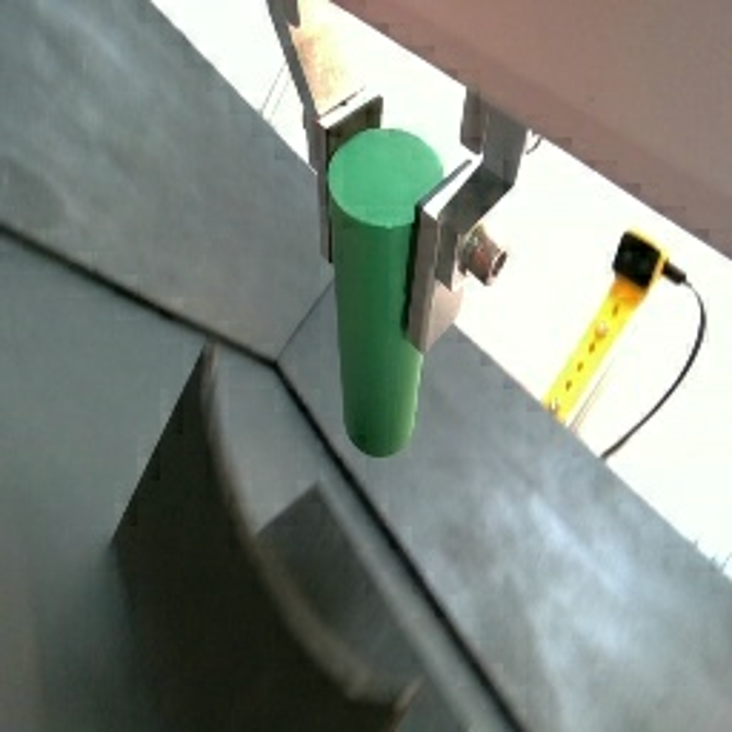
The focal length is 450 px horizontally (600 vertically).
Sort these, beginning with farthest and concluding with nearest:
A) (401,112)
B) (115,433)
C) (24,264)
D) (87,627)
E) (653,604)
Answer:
(401,112) > (653,604) > (24,264) > (115,433) > (87,627)

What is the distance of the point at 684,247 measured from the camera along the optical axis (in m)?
0.491

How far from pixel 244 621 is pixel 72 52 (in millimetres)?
361

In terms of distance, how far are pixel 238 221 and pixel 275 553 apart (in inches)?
11.63

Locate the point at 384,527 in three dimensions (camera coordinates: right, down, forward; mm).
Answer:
(23, 98, 371)

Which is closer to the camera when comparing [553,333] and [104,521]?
[104,521]

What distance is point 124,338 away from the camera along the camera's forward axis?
313 mm

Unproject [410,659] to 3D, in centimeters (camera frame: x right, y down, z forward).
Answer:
(2.4, 9.9, 20.3)

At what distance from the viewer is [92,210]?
338mm

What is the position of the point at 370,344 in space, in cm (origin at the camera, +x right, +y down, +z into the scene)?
(0.4, -0.6, 14.2)

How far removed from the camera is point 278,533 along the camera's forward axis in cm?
24.3

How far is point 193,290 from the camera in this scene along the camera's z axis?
15.90 inches

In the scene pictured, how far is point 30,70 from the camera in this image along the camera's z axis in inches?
12.29

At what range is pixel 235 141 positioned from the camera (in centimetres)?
46.0

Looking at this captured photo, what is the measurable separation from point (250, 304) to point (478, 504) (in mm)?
264

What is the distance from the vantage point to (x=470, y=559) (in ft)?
1.143

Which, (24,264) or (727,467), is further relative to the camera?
(727,467)

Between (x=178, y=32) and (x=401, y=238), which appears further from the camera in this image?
(x=178, y=32)

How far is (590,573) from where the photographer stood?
13.46 inches

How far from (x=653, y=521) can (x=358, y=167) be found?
0.373 metres

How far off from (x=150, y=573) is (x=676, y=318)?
0.552 meters

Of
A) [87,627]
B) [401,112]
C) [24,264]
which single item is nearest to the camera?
[87,627]

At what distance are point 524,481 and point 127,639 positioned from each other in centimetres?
32.5
